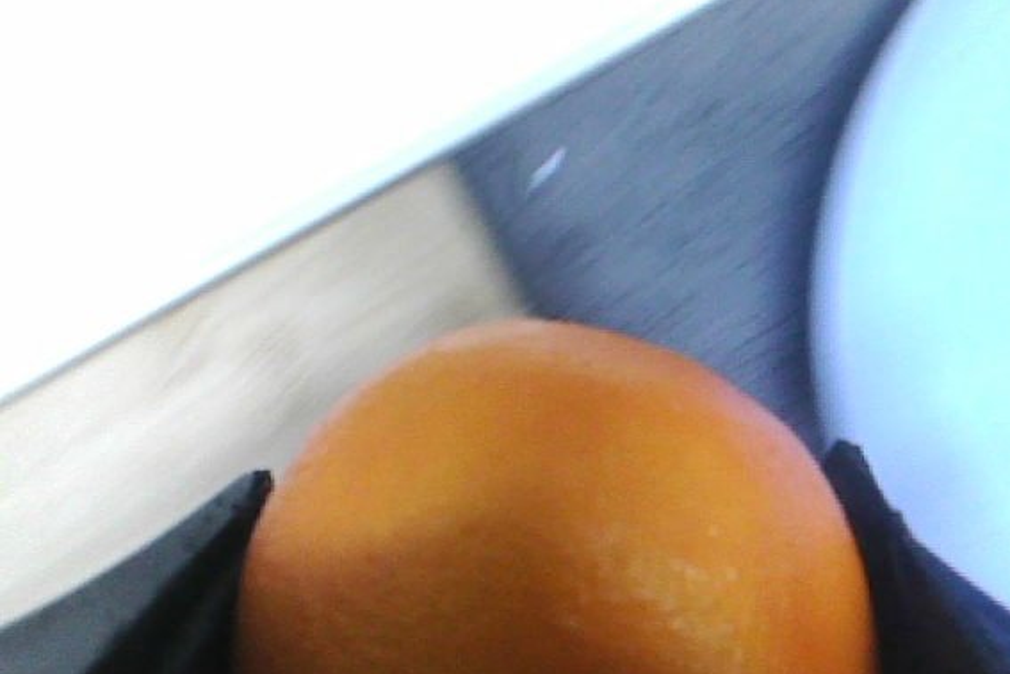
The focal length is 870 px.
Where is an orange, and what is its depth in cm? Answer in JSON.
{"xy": [547, 528], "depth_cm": 7.8}
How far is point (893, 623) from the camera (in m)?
0.092
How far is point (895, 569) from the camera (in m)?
0.093
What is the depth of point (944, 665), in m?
0.081
